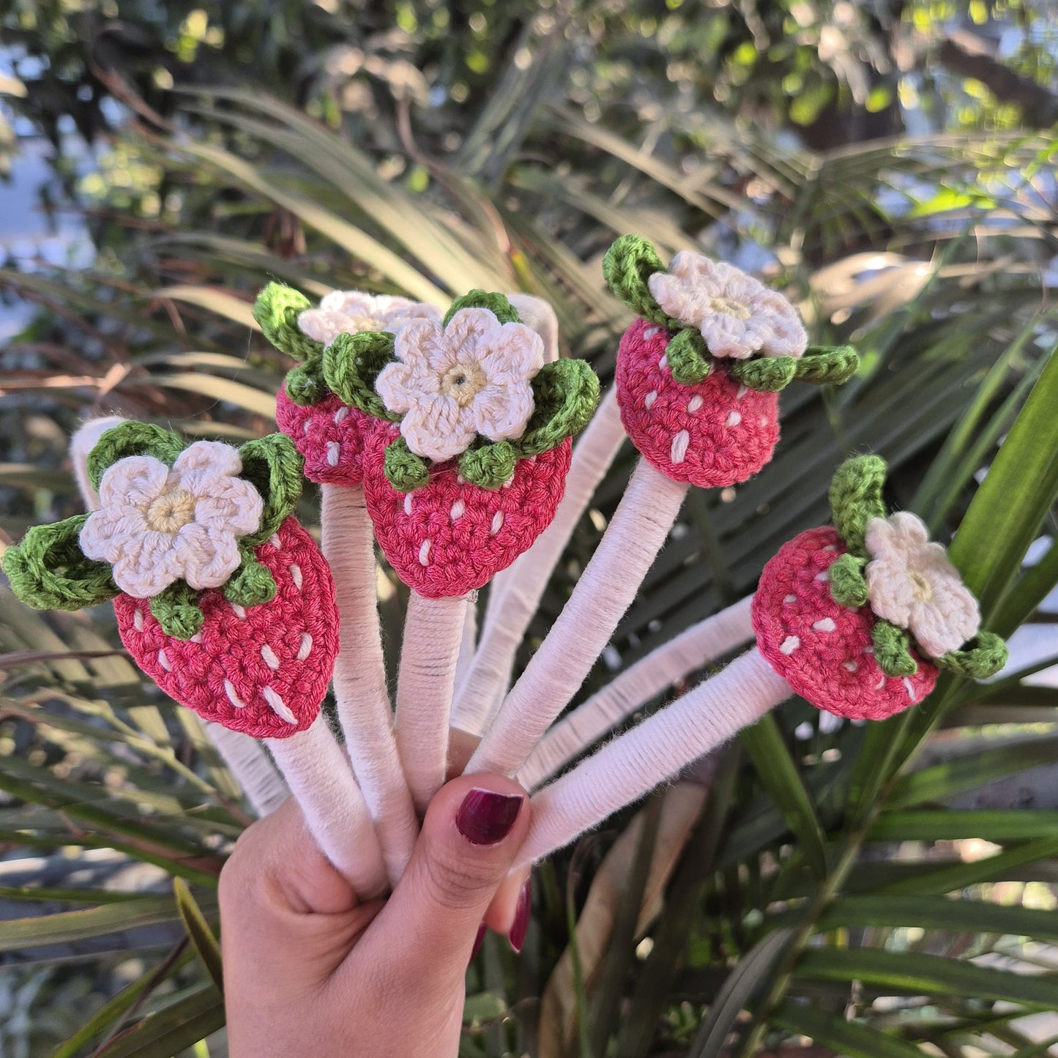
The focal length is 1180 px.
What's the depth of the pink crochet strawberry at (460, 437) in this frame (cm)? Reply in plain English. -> The pink crochet strawberry at (460, 437) sits 28.4 cm from the camera.
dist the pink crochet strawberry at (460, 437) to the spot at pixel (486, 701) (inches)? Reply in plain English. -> The 3D distance between the pink crochet strawberry at (460, 437) and the spot at pixel (486, 701) comes to 5.2 in.
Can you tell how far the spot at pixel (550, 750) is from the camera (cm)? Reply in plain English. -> In camera coordinates, the spot at pixel (550, 750) has a depth of 37.0 cm.
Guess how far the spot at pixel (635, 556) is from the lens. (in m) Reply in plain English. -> From the lens, the spot at pixel (635, 556) is about 0.327 m away.
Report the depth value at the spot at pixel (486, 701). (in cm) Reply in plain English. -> The spot at pixel (486, 701) lies at roughly 39.0 cm from the camera.
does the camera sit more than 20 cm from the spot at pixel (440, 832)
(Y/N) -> Y
